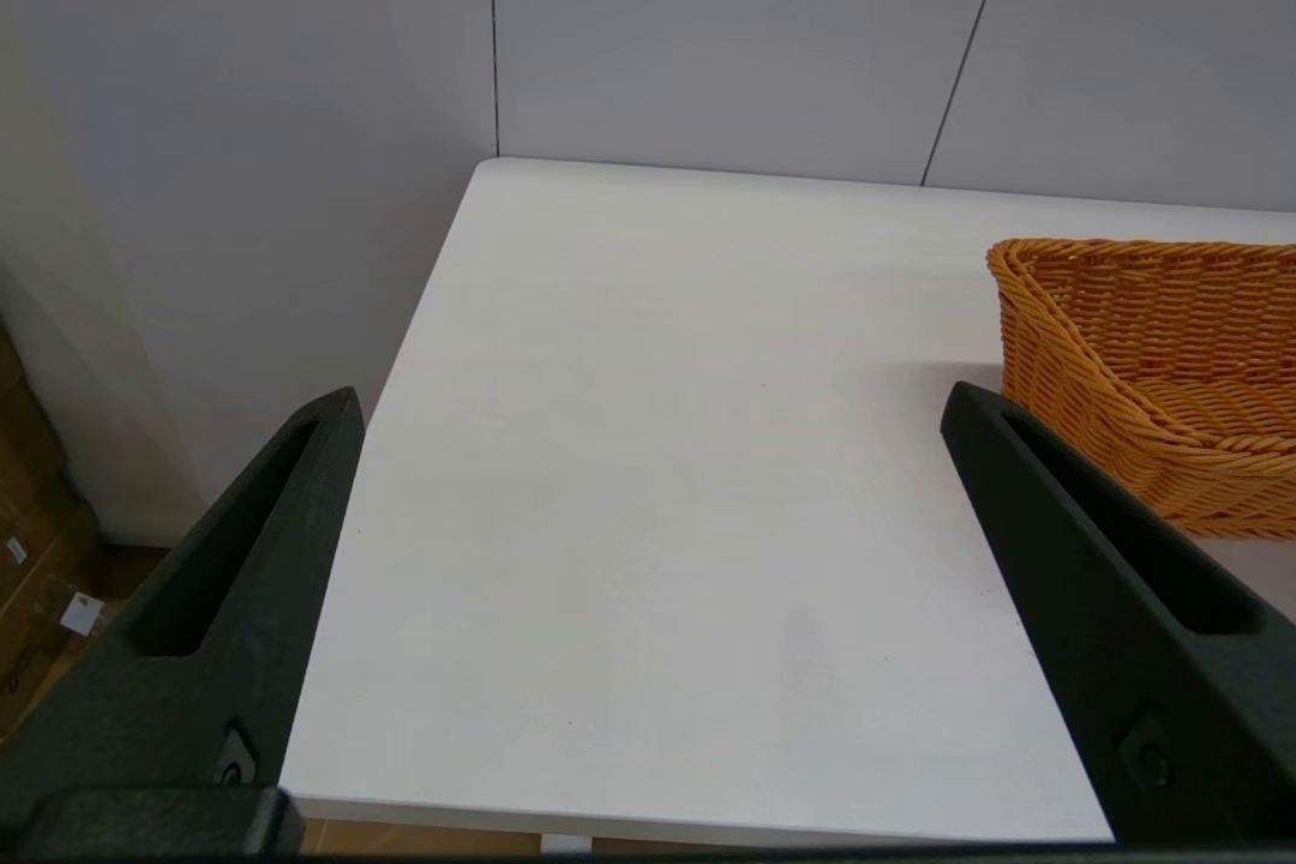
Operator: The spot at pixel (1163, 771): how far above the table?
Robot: Measured up from the table, the spot at pixel (1163, 771) is at 21.7 centimetres.
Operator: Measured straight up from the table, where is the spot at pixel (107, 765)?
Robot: The spot at pixel (107, 765) is 22.3 centimetres above the table.
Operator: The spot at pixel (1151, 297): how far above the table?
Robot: The spot at pixel (1151, 297) is 6.5 centimetres above the table.
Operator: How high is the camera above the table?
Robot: The camera is 28.7 centimetres above the table.
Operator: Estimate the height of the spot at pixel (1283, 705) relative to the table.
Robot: Relative to the table, the height of the spot at pixel (1283, 705) is 23.0 centimetres.
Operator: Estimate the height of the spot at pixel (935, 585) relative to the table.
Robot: The spot at pixel (935, 585) is 0.0 centimetres above the table.
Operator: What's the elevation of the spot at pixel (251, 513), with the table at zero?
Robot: The spot at pixel (251, 513) is 21.5 centimetres above the table.
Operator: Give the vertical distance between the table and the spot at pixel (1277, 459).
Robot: Measured up from the table, the spot at pixel (1277, 459) is at 7.9 centimetres.
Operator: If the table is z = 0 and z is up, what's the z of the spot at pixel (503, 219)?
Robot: The spot at pixel (503, 219) is 0.0 centimetres above the table.
